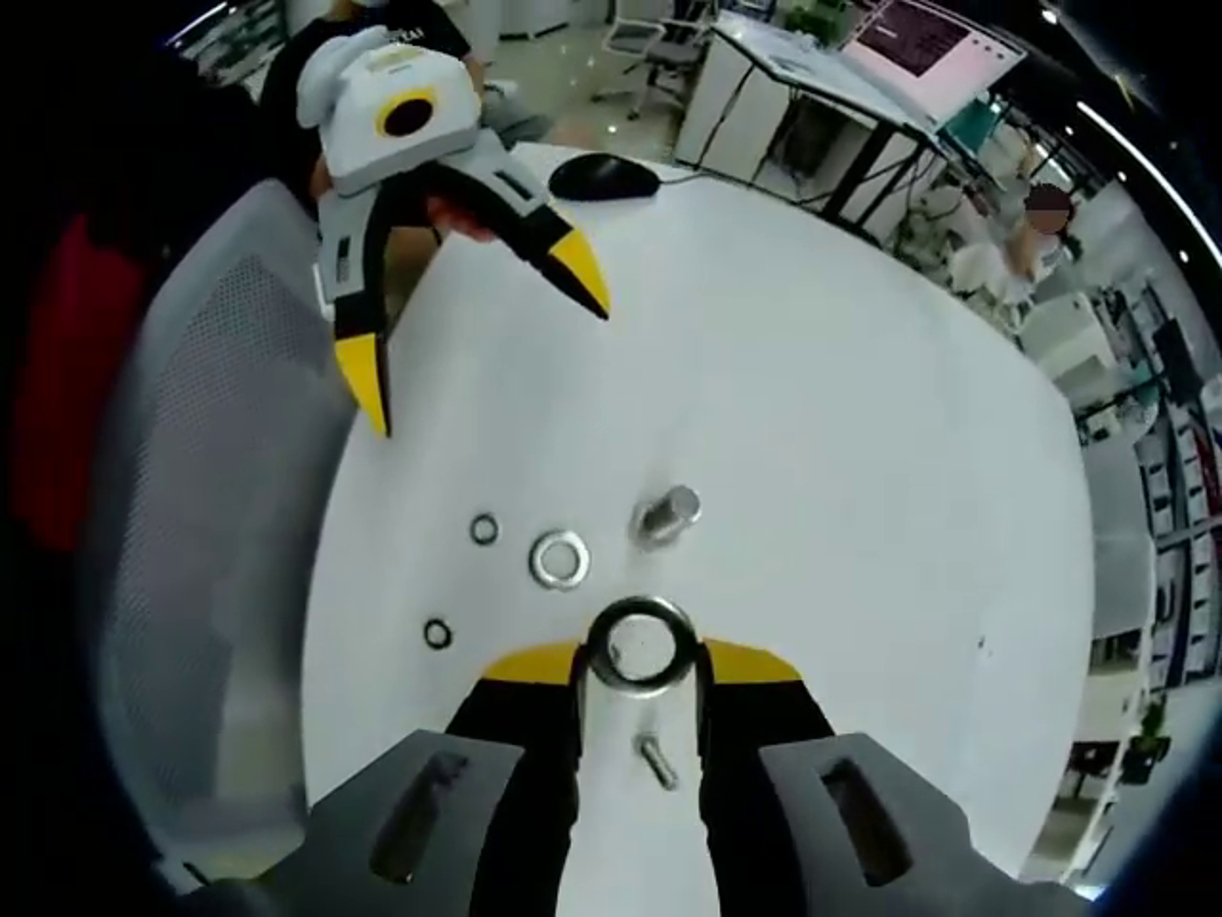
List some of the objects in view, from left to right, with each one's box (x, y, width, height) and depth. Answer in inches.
white desk: [302, 180, 790, 737]; 11.4 in
black computer mouse: [548, 153, 113, 48]; 12.4 in
silver metal bolt: [634, 734, 46, 57]; 7.9 in
silver metal bolt: [640, 485, 61, 61]; 7.9 in

